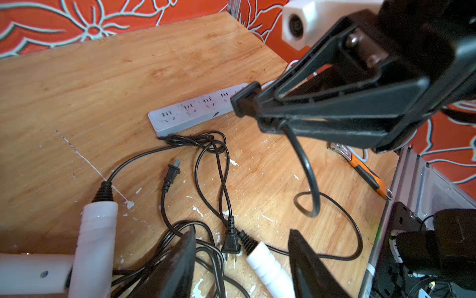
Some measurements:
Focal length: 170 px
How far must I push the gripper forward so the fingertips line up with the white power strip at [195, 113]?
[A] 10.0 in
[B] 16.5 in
A
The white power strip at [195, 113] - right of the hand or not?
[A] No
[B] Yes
A
